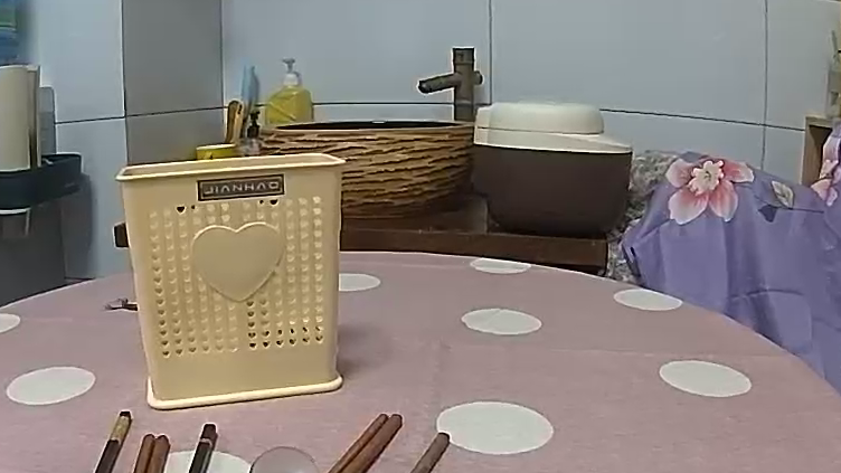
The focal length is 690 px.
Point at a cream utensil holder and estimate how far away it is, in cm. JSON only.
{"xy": [243, 292], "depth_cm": 43.3}
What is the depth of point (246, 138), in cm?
137.5
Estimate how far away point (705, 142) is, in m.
1.272
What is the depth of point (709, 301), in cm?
84.5
